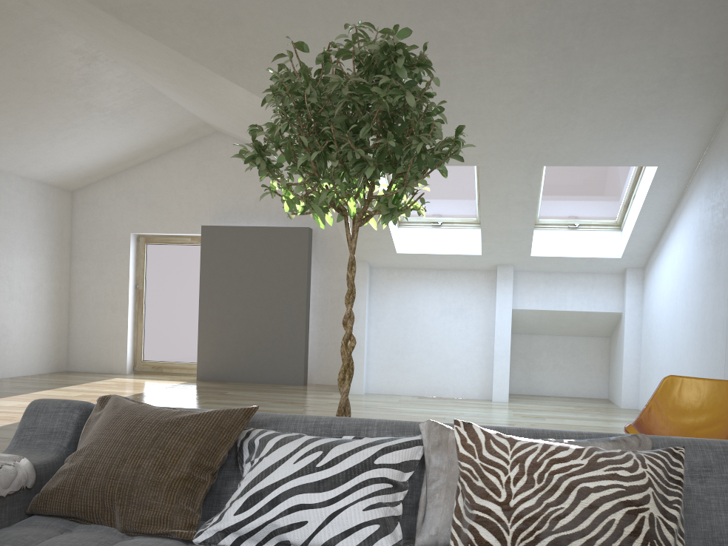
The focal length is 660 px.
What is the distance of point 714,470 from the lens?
5.48 ft

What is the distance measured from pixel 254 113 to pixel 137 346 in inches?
199

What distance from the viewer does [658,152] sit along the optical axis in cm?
582

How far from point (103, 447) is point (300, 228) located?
25.3ft

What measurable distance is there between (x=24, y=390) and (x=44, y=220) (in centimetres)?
305

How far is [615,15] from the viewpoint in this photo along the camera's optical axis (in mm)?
4591

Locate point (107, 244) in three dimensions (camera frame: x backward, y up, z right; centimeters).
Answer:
(-1040, 42, -391)

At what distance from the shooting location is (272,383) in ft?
30.7

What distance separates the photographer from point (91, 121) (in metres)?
8.68

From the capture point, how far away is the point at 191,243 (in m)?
10.3

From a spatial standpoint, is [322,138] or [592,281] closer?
[322,138]

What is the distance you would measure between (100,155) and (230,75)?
15.8 ft

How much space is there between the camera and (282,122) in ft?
7.57

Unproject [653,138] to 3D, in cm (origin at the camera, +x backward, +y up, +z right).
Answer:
(-567, 117, 251)

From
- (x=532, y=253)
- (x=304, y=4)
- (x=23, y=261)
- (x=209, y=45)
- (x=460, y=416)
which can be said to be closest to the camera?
(x=304, y=4)

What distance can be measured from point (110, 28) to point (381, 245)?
12.0ft

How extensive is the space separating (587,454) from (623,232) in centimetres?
667

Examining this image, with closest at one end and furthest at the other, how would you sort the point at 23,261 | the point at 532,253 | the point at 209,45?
the point at 209,45, the point at 532,253, the point at 23,261

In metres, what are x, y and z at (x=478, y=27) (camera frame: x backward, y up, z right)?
(-4.84, 1.76, 0.83)

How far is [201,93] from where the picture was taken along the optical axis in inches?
281

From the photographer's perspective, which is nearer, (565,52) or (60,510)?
(60,510)

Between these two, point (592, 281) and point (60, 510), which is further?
point (592, 281)

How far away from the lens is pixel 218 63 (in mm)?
5551
